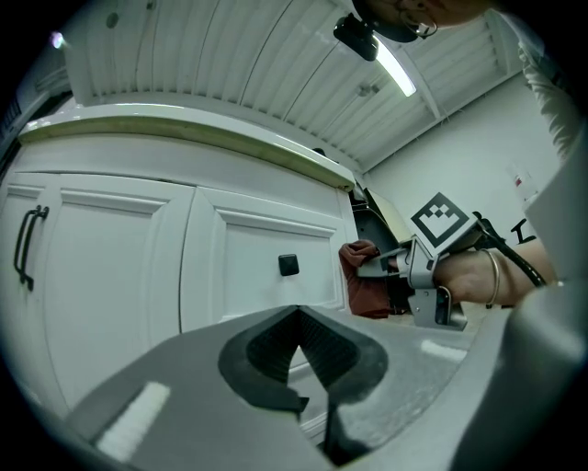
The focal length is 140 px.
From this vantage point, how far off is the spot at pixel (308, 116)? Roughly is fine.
The spot at pixel (308, 116) sits about 173 cm away.
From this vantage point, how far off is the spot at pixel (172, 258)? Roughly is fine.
The spot at pixel (172, 258) sits about 13 cm away.
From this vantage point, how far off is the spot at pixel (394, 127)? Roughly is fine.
The spot at pixel (394, 127) sits about 168 cm away.
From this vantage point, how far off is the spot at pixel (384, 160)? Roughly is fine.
The spot at pixel (384, 160) sits about 221 cm away.
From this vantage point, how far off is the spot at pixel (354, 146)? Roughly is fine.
The spot at pixel (354, 146) sits about 218 cm away.
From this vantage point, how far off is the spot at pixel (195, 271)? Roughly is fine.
The spot at pixel (195, 271) sits about 15 cm away.
